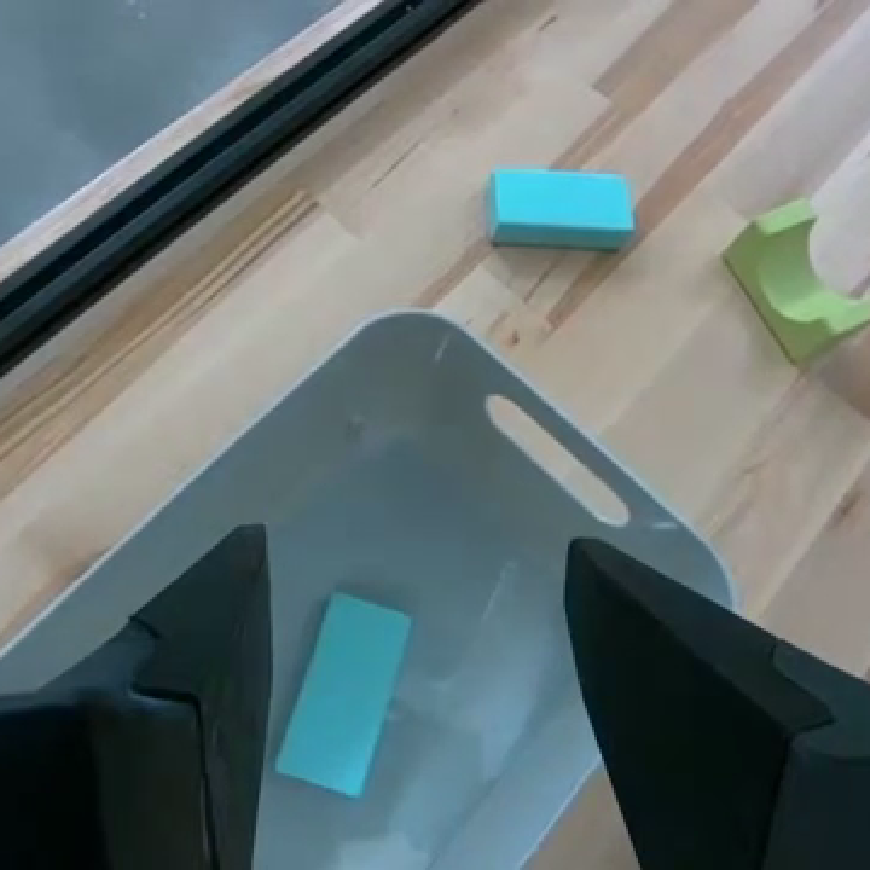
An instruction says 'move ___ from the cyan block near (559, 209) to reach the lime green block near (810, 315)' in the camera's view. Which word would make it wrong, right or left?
left
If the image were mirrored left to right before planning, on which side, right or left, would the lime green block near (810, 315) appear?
left
